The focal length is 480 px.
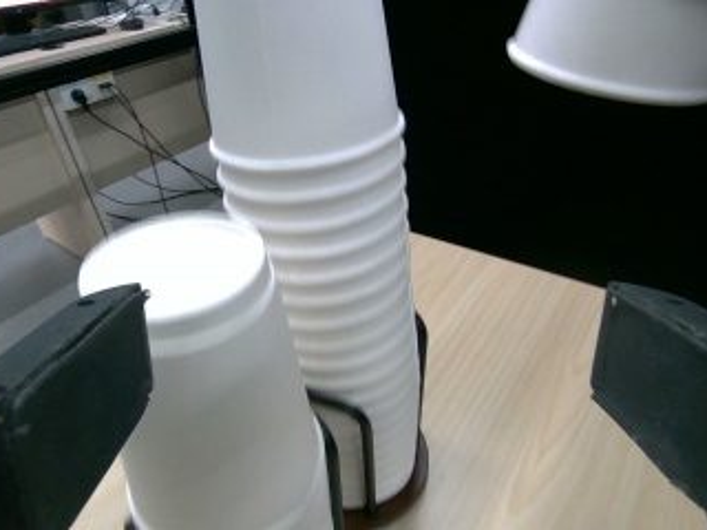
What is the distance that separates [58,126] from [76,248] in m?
0.572

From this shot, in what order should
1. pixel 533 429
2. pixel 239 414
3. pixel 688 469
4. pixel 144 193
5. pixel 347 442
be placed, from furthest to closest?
1. pixel 144 193
2. pixel 533 429
3. pixel 347 442
4. pixel 239 414
5. pixel 688 469

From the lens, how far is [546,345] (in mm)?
444

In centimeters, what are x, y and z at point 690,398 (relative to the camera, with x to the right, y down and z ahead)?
(5.0, 2.0, 7.2)

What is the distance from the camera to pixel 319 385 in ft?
0.823

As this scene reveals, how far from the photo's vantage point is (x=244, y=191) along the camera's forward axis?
199 mm

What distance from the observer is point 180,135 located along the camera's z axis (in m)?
1.751

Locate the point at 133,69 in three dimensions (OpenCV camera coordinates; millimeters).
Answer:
(-714, -634, 1519)

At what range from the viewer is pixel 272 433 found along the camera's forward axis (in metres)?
0.167

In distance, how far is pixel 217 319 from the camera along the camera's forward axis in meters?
0.137

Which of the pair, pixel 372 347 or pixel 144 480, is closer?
pixel 144 480

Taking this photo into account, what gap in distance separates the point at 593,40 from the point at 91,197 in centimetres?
164.7

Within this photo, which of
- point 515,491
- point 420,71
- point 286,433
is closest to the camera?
point 286,433

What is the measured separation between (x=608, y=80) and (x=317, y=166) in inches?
5.12

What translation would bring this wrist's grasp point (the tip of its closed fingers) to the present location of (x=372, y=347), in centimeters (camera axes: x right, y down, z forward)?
(0.4, 3.4, 12.8)

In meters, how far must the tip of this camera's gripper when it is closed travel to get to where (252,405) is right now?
0.069

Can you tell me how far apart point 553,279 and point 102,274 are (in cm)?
47.5

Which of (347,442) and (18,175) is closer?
(347,442)

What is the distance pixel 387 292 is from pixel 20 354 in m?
0.179

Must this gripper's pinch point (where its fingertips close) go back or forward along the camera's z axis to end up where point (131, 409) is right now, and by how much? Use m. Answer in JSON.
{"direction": "back", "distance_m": 0.030}

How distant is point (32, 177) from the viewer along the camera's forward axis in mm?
1377

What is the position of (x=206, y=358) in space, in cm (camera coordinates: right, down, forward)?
(-4.3, 2.7, 13.9)

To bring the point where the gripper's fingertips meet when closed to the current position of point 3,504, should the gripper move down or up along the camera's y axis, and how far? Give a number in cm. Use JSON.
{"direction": "down", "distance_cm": 2.2}

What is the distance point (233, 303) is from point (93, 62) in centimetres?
105.1

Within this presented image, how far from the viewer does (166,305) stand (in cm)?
13.1

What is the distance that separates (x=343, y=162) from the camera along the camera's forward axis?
0.614 ft
